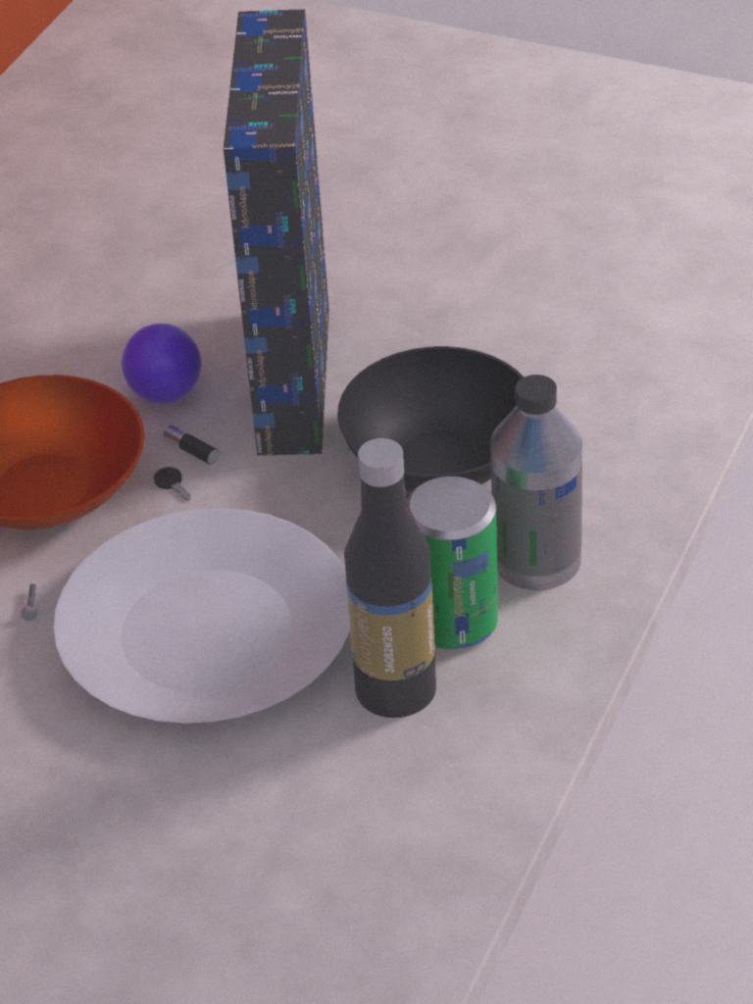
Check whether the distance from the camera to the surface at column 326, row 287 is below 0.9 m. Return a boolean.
False
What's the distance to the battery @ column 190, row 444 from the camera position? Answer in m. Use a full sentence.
Along the camera's viewing axis, the battery @ column 190, row 444 is 1.98 m out.
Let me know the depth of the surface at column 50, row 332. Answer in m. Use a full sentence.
The camera depth at the surface at column 50, row 332 is 2.12 m.
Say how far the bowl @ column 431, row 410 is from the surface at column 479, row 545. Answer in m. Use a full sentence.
The real-world distance between the bowl @ column 431, row 410 and the surface at column 479, row 545 is approximately 0.28 m.
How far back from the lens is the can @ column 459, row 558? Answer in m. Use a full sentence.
Seen from the camera, the can @ column 459, row 558 lies at a depth of 1.74 m.
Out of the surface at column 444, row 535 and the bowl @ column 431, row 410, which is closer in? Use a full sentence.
Between the surface at column 444, row 535 and the bowl @ column 431, row 410, the one more in the foreground is the surface at column 444, row 535.
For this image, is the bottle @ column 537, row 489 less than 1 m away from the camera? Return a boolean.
False
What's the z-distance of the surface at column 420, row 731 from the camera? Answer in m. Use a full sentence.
In this image, the depth of the surface at column 420, row 731 is roughly 1.76 m.
